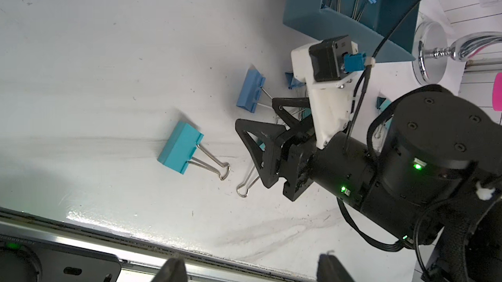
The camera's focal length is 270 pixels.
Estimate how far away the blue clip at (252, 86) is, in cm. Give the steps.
Actual size: about 5.3 cm
Edge pixels: (245, 108), (258, 71)
Apparent size = sqrt((258 - 245)^2 + (108 - 71)^2) = 39 px
Distance from the camera = focal length * actual size / apparent size = 270 * 5.3 / 39 = 36.7 cm
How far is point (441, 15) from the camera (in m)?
0.727
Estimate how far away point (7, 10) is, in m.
0.230
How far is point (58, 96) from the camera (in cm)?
25.4
